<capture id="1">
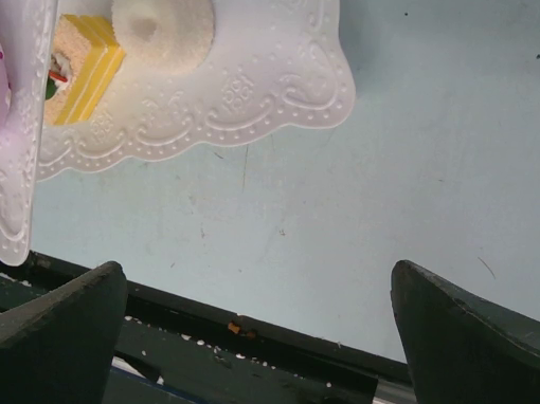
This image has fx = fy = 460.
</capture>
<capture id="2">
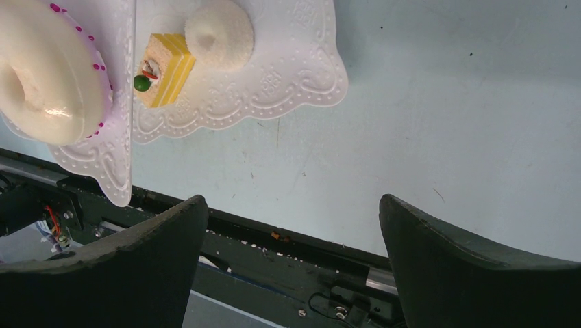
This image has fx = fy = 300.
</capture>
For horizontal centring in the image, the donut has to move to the right.
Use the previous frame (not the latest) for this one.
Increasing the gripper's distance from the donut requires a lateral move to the right.
